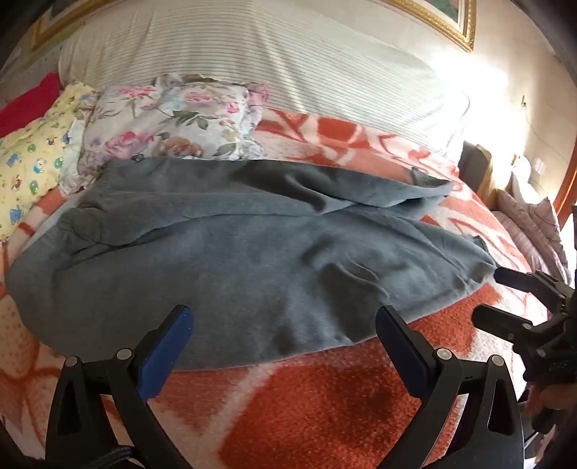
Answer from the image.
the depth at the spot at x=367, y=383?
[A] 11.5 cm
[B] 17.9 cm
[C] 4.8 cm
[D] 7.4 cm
B

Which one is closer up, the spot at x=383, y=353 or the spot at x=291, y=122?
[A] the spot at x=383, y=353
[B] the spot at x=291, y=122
A

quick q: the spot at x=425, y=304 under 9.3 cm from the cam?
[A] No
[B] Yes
A

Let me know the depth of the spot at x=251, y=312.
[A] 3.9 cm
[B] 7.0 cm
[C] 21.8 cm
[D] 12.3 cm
C

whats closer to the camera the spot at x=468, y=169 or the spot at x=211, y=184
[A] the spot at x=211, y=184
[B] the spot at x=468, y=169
A

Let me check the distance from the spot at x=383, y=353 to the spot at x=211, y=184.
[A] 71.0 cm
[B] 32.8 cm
B

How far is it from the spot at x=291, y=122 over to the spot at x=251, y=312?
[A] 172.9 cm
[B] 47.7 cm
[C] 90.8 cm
B

